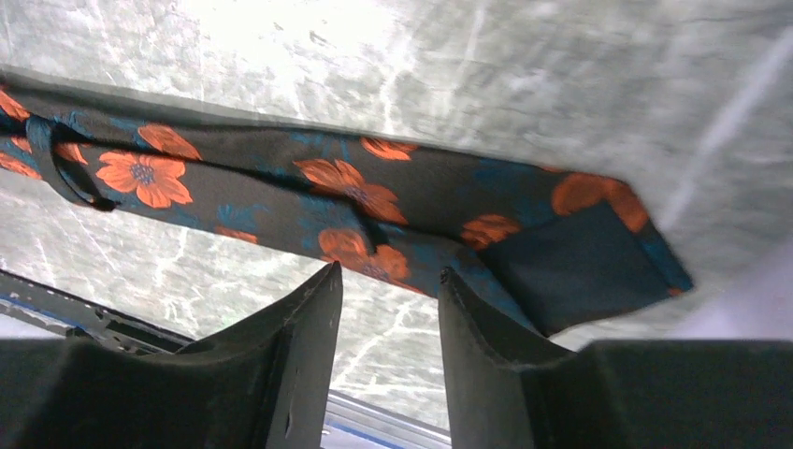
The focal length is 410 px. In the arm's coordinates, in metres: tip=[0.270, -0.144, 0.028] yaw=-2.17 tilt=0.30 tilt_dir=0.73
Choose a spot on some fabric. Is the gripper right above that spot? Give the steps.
Fabric: at (400, 210)
Going straight down, the gripper lands at: (398, 249)
Gap right in the picture ≈ 0.000 m
Gap up in the picture ≈ 0.017 m
Picture right, in the arm's axes = (cos(yaw), sin(yaw)) = (cos(-2.17), sin(-2.17)) = (-0.564, -0.826)
Picture up, in the arm's axes = (-sin(yaw), cos(yaw)) = (0.826, -0.564)
Move = gap right × picture right + gap up × picture up = 0.000 × (-0.564, -0.826) + 0.017 × (0.826, -0.564) = (0.014, -0.010) m
Target = tip + move = (0.270, -0.144) + (0.014, -0.010) = (0.284, -0.154) m
Length of the move = √(0.014² + (-0.010)²) = 0.017 m
Lined up (within 0.02 m)? 0.017 < 0.02, so yes
